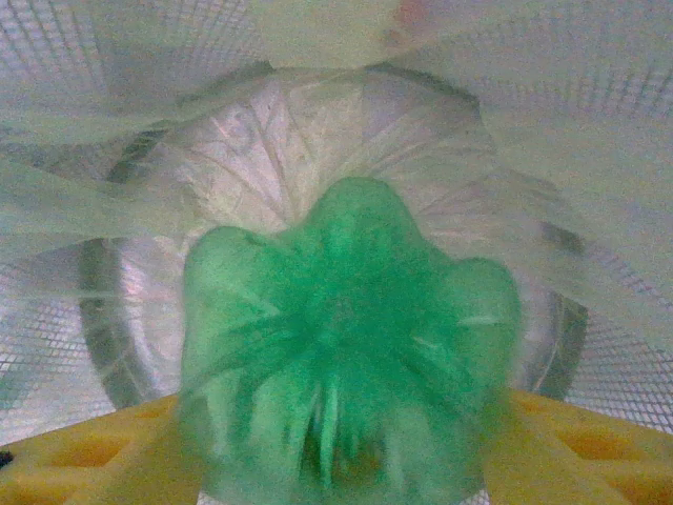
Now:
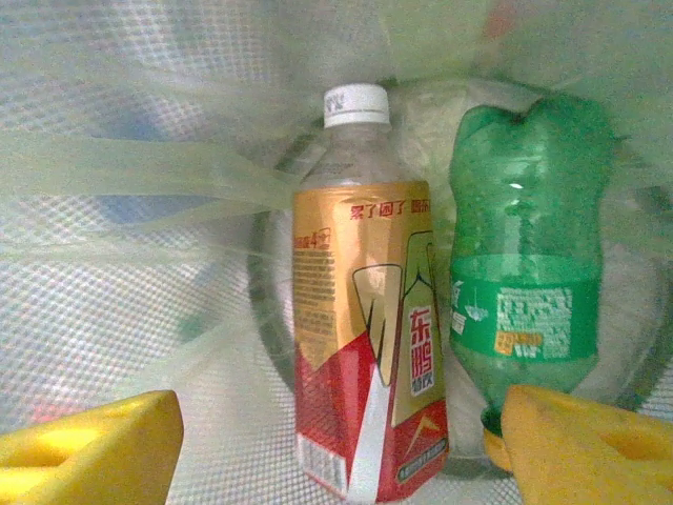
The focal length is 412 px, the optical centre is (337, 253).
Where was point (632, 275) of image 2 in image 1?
[536, 297]
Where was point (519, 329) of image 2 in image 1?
hidden
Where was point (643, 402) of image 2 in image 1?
hidden
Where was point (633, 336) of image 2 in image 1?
[534, 359]
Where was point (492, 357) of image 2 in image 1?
hidden
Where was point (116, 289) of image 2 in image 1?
out of view
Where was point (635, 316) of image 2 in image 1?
[537, 339]
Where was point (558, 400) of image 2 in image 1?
on the gripper
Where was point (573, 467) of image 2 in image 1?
on the gripper
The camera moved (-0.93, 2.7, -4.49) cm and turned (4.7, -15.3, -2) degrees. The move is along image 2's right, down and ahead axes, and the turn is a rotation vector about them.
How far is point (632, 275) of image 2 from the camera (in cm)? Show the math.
Match in image 1: (536, 297)
Lens distortion: small
With the camera's turn undone = (536, 297) rotated by (-4.7, 15.3, 2) degrees = (698, 355)
Parallax in y = 355 - 275 = 80 px
Pixels from centre = 355 - 253 = 102 px
Depth = (focal length · move down - pixels from centre · move ahead) / parallax = (412 · 2.7 - 102 · (-4.49)) / 80 = (1112.4 - (-457.98)) / 80 = 1570.38 / 80 = 19.6 cm
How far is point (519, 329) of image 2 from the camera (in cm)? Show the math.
Match in image 1: hidden, so can't triangulate
Depth ≈ 15.8 cm
